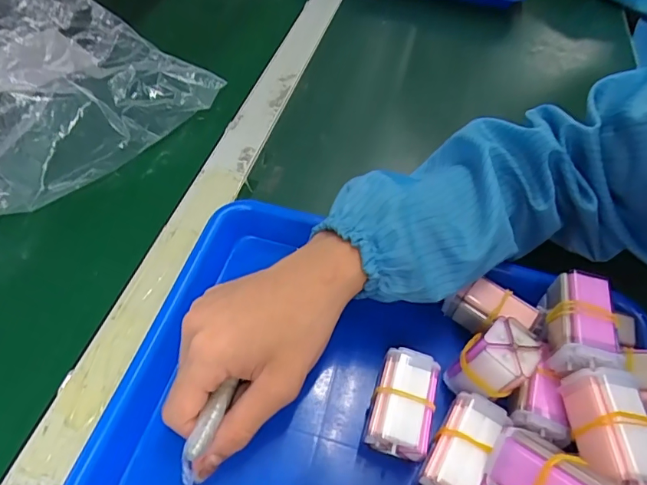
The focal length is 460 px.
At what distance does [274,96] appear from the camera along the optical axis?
50.9 cm

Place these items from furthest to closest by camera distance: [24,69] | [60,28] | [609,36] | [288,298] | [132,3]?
[132,3]
[609,36]
[60,28]
[24,69]
[288,298]

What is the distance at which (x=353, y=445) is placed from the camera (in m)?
0.289

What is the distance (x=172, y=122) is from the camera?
1.513 ft

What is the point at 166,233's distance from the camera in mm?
380

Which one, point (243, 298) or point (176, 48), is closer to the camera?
point (243, 298)

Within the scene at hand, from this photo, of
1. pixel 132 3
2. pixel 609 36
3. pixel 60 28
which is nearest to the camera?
pixel 60 28

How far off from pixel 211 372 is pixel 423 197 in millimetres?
173

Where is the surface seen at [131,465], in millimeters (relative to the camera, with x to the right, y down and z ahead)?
(-114, 133, 276)

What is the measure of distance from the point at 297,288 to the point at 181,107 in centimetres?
27.6

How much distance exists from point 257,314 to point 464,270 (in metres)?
0.134

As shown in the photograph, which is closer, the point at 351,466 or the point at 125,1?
the point at 351,466

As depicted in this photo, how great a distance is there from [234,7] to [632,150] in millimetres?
711

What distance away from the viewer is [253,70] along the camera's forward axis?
0.946m

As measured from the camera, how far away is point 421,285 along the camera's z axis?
28.8 centimetres

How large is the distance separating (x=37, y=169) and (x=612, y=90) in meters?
0.466

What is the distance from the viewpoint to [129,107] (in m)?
0.426

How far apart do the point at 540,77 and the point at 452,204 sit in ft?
1.924

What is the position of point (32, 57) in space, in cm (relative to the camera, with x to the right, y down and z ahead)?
(-32.9, -21.0, 52.5)

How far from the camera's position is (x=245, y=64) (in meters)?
0.941

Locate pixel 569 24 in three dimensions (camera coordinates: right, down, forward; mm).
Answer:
(363, -320, 683)

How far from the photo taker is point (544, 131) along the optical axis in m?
0.331
